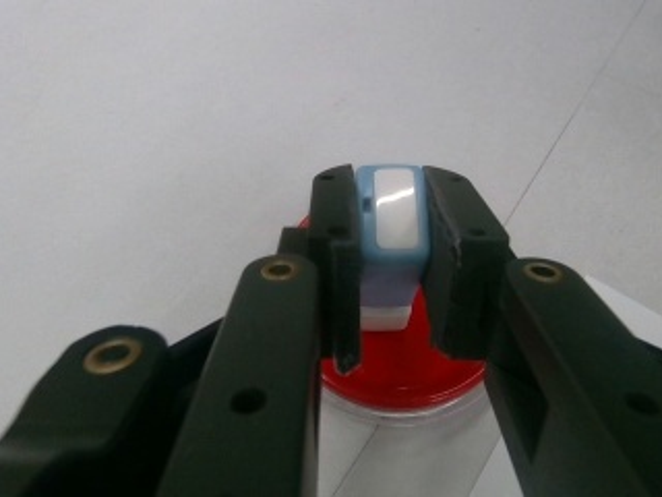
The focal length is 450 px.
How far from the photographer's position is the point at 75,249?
6.57 inches

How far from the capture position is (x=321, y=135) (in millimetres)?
186

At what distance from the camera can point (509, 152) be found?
0.178 meters

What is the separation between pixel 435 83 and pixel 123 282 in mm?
151

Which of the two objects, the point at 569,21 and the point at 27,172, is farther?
the point at 569,21

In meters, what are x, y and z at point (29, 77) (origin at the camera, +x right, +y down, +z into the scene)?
(-0.136, -0.077, 0.210)

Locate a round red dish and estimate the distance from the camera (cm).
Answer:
[404,367], 12.7 cm

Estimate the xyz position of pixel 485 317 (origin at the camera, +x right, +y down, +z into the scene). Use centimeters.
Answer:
(3.0, 1.3, 8.6)

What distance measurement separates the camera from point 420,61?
205mm

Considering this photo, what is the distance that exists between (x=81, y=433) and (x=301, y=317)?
3.0cm

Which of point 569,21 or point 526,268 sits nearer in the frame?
point 526,268

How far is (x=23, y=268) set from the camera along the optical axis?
0.164 meters

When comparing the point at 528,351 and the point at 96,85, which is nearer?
the point at 528,351

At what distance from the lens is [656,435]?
0.152ft

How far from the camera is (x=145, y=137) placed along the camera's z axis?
190 mm

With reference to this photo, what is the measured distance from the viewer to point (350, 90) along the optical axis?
19.8 centimetres

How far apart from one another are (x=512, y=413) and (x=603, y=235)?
0.373ft

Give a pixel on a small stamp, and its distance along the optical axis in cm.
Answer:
[389, 235], 9.8 cm

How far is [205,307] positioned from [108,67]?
5.23 inches
